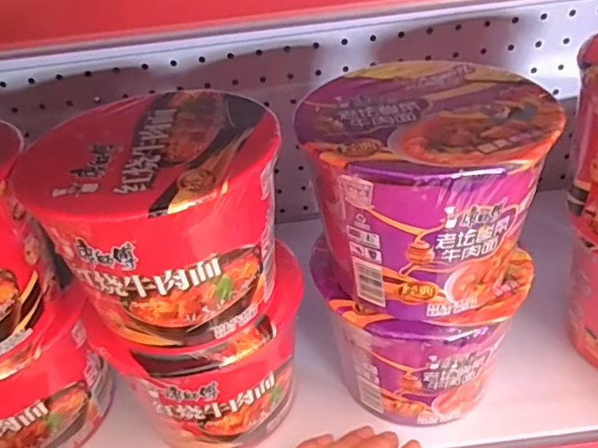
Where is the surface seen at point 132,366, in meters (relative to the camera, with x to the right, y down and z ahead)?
(-0.092, 0.079, 0.309)

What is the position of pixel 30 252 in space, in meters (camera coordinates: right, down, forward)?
(-0.151, 0.016, 0.315)

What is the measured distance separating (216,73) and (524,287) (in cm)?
31.3

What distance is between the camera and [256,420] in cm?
35.7

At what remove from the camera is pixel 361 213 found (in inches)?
10.84

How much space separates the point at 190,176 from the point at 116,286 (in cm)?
6.6

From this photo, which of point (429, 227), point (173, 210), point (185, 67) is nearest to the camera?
point (173, 210)

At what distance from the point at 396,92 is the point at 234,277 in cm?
13.9

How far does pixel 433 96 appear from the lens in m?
0.312

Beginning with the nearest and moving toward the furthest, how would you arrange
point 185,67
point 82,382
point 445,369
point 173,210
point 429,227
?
point 173,210
point 429,227
point 445,369
point 82,382
point 185,67

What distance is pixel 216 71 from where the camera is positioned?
0.492 metres

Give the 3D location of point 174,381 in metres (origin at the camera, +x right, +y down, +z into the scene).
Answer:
(-0.068, 0.085, 0.303)

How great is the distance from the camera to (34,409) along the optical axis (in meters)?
0.343

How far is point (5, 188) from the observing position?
0.285 meters

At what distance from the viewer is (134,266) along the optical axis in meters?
0.262

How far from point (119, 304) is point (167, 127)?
0.327ft

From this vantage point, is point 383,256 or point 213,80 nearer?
point 383,256

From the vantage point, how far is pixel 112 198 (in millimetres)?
256

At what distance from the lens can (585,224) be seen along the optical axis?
1.120ft

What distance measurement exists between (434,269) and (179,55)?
31.5 cm

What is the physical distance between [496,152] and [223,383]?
0.192 m

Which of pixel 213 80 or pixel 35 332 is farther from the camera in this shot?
pixel 213 80

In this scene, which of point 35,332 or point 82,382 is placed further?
point 82,382
